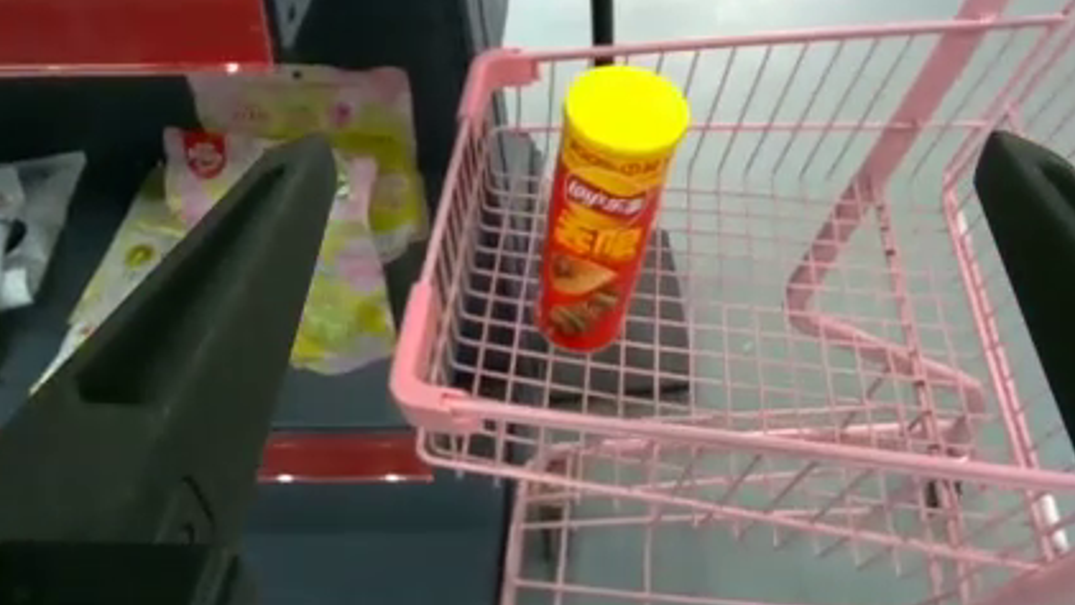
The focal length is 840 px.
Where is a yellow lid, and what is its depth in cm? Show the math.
Position in the image: (626, 103)
Edge pixels: (565, 112), (688, 112)
Span in the image = 688 - 565 = 123 px
Actual span ≈ 6.9 cm
Depth = focal length * actual span / span in the image = 840 * 6.9 / 123 = 47.1 cm
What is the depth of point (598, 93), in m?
0.467
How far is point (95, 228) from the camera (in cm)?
80.7
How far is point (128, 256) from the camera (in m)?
0.751
